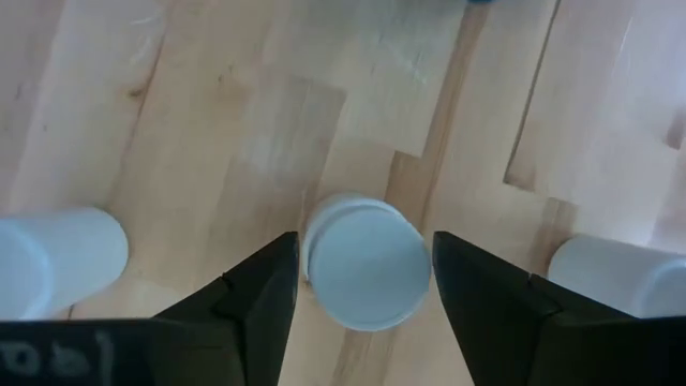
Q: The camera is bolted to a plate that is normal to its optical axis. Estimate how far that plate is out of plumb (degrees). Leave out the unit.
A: 85
